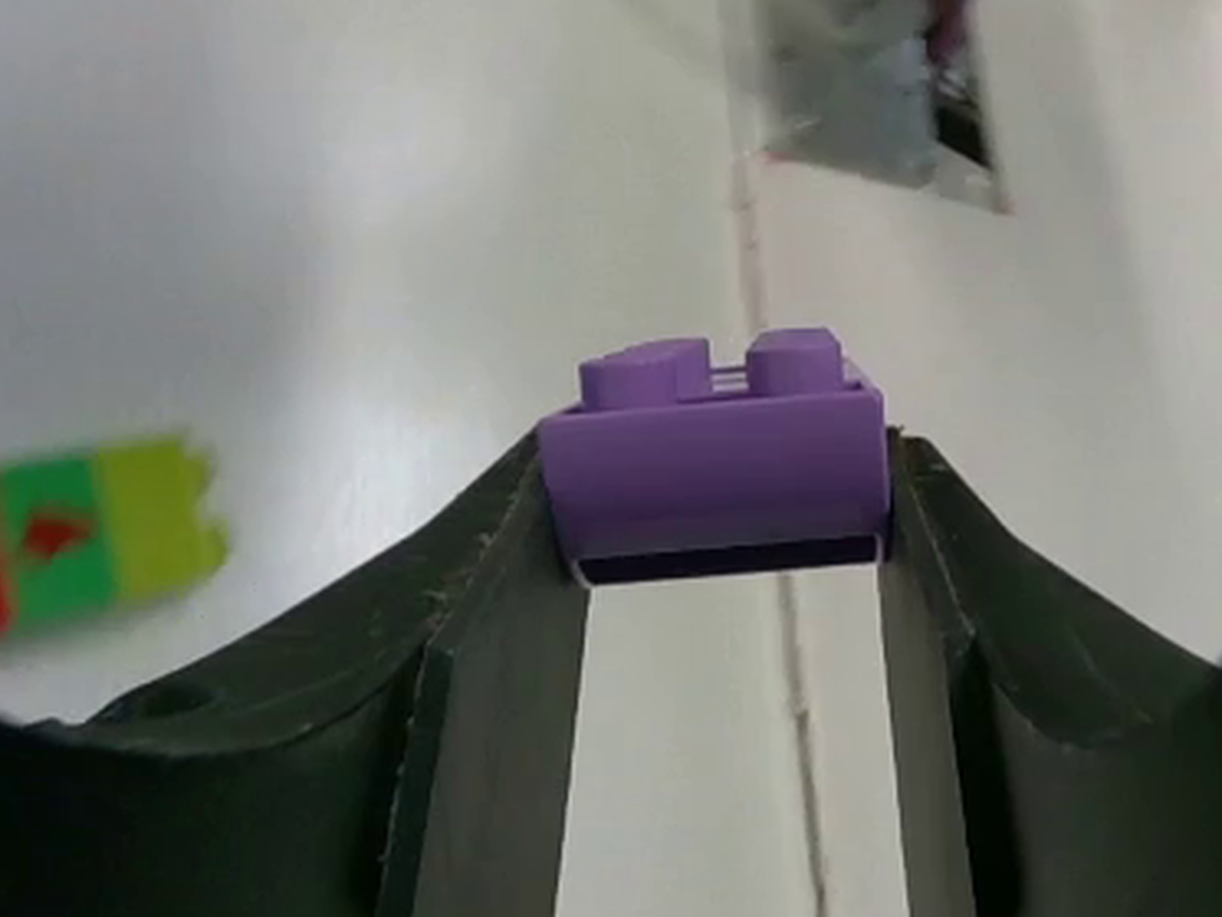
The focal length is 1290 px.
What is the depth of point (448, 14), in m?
0.385
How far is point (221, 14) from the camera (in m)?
0.339
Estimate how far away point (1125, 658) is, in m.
0.082
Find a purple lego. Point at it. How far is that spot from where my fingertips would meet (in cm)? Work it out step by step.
Where the fingertips would meet: at (735, 465), depth ~ 14.9 cm
Purple lego: at (717, 458), depth ~ 12.3 cm
Forward = object depth - fingertip depth = 12.3 - 14.9 = -2.6 cm
Right of the fingertips ~ -0.1 cm
Down from the fingertips ~ -0.4 cm
Distance = sqrt(forward**2 + right**2 + down**2) = sqrt((-2.6)**2 + (-0.1)**2 + (-0.4)**2) = 2.6 cm
